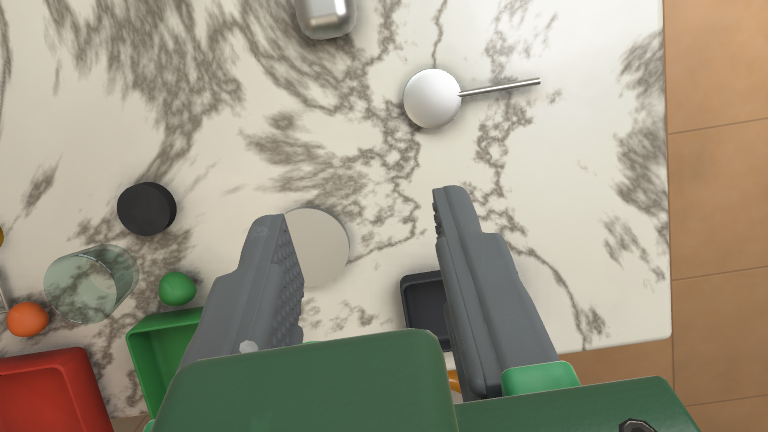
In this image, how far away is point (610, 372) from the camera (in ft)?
4.572

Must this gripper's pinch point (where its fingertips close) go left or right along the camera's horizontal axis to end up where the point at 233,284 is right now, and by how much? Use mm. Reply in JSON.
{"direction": "left", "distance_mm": 31}

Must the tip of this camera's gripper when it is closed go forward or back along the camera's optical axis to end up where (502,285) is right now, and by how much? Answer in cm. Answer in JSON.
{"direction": "back", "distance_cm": 5.2}

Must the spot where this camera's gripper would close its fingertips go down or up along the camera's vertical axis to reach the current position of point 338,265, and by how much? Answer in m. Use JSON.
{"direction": "down", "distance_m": 0.036}

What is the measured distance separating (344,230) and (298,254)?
0.045m

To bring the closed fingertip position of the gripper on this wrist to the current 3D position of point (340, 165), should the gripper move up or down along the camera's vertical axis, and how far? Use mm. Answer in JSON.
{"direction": "up", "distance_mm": 49}

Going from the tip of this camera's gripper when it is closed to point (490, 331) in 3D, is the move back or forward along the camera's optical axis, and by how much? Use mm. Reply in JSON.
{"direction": "back", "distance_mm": 63}

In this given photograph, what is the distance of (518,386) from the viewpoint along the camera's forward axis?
0.081 m

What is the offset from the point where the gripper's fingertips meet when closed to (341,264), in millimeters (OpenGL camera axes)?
(-30, -35, -260)

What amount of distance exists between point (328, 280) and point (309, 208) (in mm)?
66

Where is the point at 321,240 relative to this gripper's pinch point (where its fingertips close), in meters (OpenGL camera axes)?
(-0.047, -0.014, -0.255)

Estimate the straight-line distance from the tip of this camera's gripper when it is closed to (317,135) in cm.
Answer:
26.0

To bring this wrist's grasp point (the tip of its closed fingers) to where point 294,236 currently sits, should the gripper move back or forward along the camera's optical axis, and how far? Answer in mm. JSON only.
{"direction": "forward", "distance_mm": 255}

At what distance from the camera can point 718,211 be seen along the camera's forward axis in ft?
4.198

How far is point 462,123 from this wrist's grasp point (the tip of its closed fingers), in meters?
0.265

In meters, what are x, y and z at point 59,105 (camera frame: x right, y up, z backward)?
(-0.266, 0.090, -0.398)

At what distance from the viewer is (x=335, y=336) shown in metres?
0.445

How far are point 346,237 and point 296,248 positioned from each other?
0.044 meters

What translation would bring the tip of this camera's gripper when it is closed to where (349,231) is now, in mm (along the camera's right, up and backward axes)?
(-24, -7, -264)

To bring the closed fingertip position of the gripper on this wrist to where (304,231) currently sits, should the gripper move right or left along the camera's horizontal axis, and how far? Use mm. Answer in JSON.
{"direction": "left", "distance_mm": 61}
